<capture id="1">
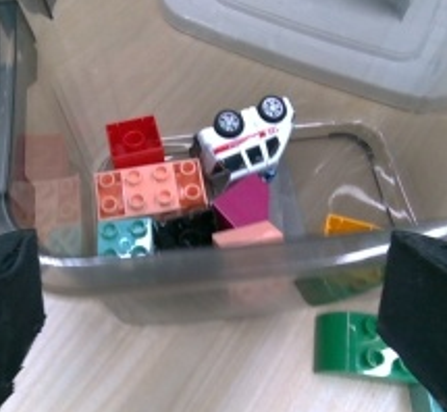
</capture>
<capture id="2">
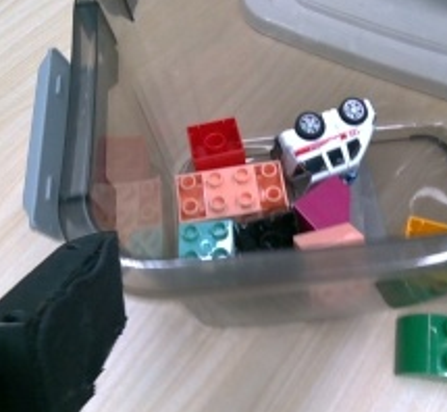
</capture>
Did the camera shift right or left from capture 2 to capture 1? right
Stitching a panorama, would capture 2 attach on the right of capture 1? no
